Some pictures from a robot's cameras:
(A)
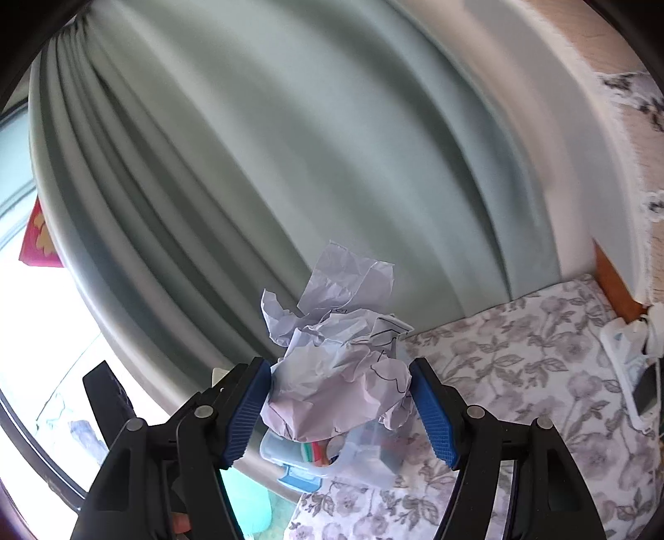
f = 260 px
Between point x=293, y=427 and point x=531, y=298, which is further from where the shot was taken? point x=531, y=298
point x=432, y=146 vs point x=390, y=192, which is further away point x=390, y=192
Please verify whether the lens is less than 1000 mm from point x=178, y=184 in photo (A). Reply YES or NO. YES.
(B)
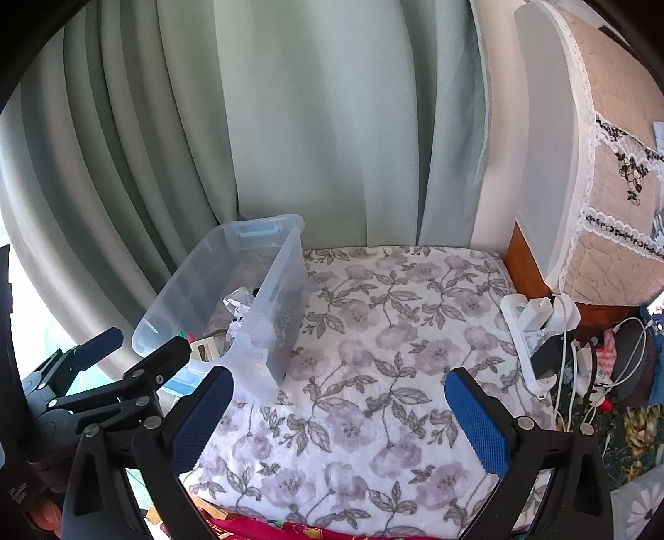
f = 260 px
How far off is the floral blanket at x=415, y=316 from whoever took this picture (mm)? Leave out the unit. 433
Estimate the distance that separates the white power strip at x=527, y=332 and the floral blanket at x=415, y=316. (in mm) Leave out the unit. 204
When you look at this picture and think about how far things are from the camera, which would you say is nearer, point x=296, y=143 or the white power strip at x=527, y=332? white power strip at x=527, y=332
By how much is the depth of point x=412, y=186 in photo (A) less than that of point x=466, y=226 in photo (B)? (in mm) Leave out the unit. 138
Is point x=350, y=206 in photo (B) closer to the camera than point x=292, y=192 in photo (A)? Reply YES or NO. NO.
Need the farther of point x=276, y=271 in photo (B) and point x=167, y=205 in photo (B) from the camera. point x=167, y=205 in photo (B)
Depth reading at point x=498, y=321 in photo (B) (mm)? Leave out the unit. 386
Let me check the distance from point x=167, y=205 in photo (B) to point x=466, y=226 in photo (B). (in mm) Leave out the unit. 644
